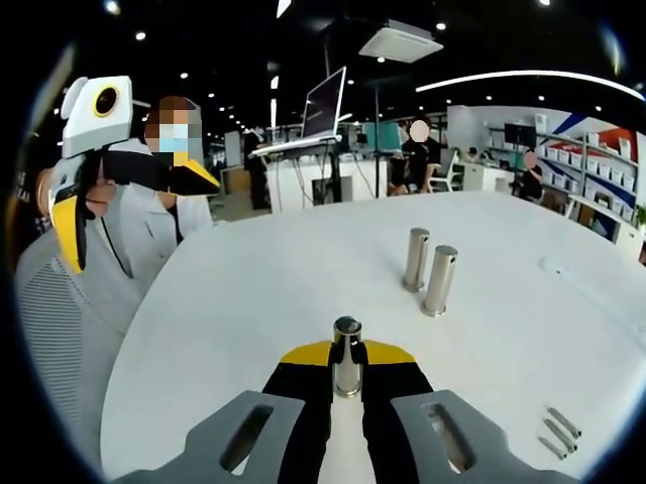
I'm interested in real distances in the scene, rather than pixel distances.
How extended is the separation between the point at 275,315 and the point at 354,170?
199.2cm

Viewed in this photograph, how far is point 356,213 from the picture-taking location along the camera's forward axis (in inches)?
18.26

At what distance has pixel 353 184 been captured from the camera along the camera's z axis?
6.779ft

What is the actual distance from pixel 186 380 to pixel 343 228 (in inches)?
13.15

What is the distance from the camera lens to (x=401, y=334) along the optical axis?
0.536 feet

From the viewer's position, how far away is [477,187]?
2.683 metres

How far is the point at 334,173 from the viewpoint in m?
0.815

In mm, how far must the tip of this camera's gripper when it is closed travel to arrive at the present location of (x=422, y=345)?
72

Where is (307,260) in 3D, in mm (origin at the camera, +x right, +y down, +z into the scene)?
(-39, 21, 286)

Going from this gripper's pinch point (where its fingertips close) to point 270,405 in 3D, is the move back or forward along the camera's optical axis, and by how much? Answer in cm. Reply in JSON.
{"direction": "back", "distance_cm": 7.7}

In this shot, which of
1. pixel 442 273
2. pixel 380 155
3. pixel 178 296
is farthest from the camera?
pixel 380 155

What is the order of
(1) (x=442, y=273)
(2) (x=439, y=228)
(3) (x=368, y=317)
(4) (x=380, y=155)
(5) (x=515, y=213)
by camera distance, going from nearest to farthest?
(1) (x=442, y=273)
(3) (x=368, y=317)
(2) (x=439, y=228)
(5) (x=515, y=213)
(4) (x=380, y=155)

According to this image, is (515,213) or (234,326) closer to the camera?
(234,326)

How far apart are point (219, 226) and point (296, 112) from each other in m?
4.800

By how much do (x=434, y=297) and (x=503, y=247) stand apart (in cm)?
23.2

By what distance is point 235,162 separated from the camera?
4076 millimetres

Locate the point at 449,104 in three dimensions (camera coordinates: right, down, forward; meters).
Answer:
(2.957, -3.695, 4.099)

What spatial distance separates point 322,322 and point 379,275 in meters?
0.094

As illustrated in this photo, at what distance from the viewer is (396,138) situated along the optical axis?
5.125 feet

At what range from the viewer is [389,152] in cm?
163.6

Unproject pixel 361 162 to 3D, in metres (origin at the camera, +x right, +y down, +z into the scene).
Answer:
(0.246, -0.803, 1.959)

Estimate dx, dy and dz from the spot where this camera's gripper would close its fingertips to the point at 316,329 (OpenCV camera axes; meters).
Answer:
(-0.021, 0.011, 0.050)

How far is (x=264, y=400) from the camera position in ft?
0.167

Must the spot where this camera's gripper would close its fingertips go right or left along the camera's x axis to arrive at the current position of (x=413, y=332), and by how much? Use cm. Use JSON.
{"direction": "right", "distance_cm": 6.1}

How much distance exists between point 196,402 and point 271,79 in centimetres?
478.3

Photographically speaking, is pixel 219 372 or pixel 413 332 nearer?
pixel 219 372
